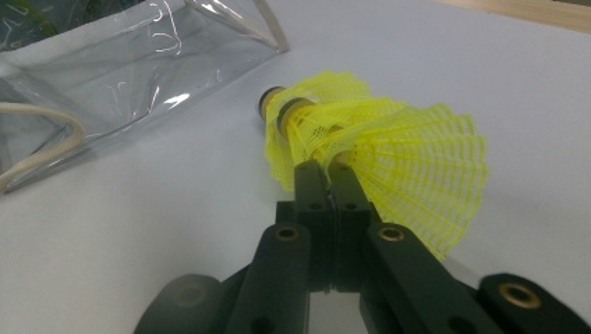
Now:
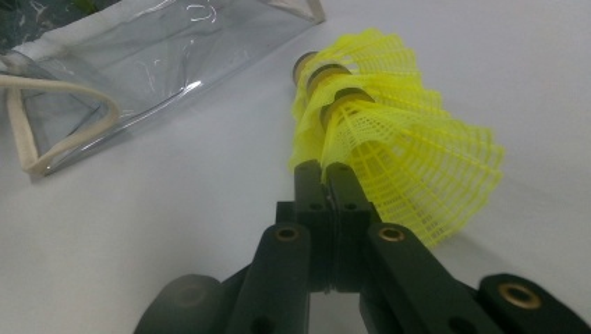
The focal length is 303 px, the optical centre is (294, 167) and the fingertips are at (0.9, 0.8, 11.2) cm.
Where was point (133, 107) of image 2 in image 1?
[98, 128]
